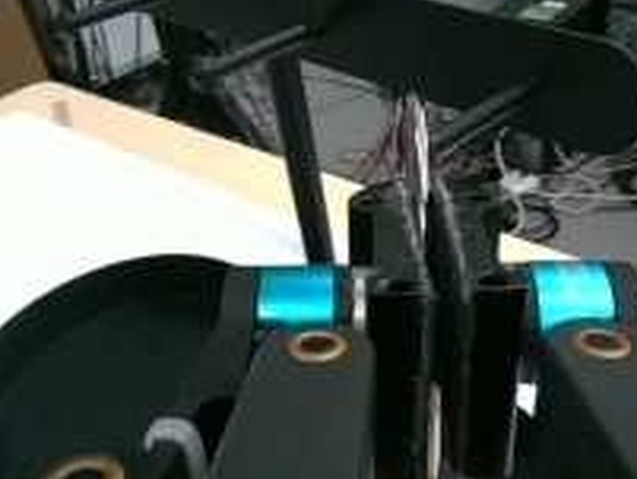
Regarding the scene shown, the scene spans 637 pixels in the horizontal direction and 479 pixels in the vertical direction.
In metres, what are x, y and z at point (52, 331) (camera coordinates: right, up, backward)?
(-0.139, -0.049, -0.369)

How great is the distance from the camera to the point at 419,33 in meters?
0.167

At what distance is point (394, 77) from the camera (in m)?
0.177

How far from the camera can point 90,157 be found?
55.0 centimetres

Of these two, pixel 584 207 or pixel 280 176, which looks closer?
pixel 280 176

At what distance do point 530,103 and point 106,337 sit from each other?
0.285 m

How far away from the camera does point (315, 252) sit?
0.273 m

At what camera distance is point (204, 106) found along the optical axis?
4.882ft

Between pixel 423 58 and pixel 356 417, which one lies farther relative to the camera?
pixel 423 58

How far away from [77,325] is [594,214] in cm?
131.2

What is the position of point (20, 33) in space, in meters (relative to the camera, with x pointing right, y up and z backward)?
(-0.780, 0.541, -1.898)

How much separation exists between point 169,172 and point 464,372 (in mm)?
445

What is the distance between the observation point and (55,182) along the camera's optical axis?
1.719ft

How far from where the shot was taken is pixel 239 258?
1.367ft

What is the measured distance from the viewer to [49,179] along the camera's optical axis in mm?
531

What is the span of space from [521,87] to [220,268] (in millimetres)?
243

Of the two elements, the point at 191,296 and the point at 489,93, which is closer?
the point at 489,93
